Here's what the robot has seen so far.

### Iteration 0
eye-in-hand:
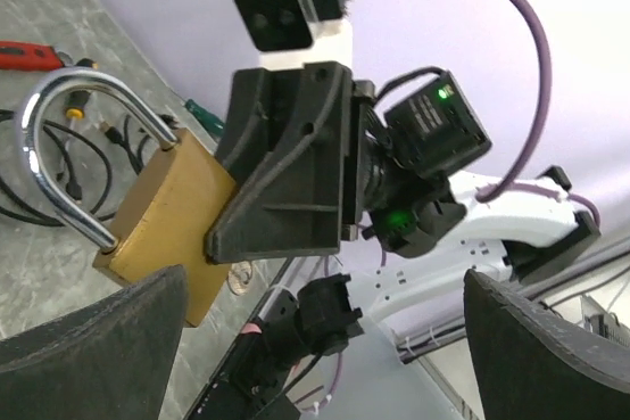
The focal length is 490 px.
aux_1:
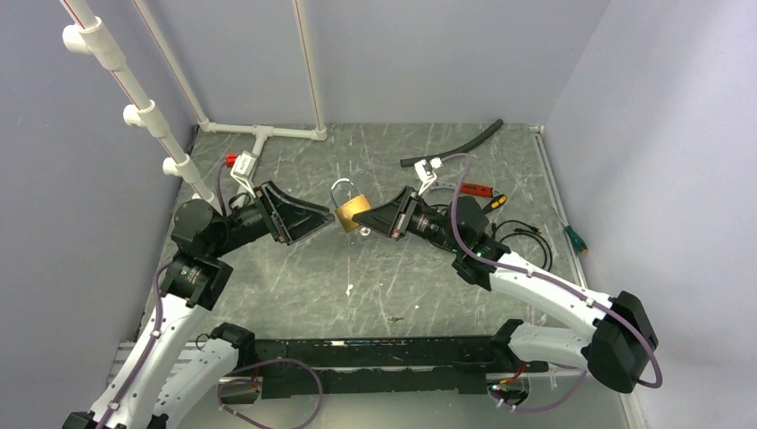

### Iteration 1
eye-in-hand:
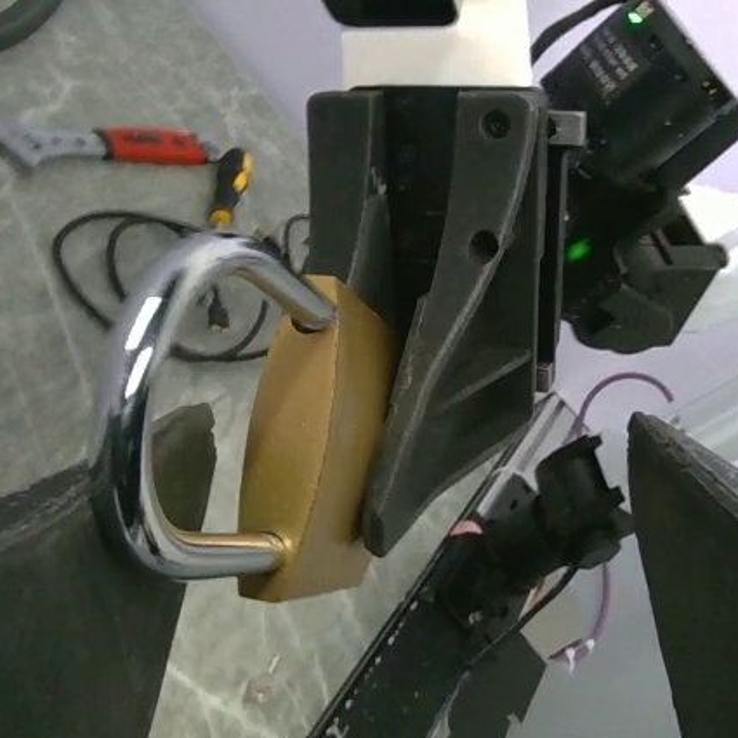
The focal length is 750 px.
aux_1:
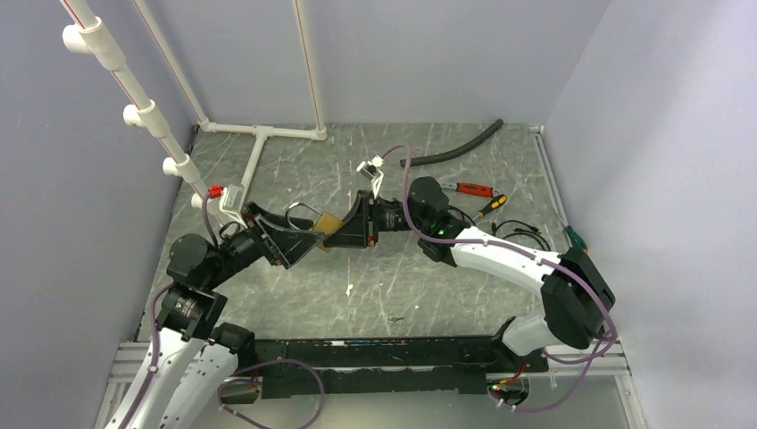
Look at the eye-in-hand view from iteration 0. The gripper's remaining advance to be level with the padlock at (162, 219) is 1.3 in.
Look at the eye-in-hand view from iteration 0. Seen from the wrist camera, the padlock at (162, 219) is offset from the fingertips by 2.4 in left.
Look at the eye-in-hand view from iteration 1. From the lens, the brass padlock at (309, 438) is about 5.9 in away.
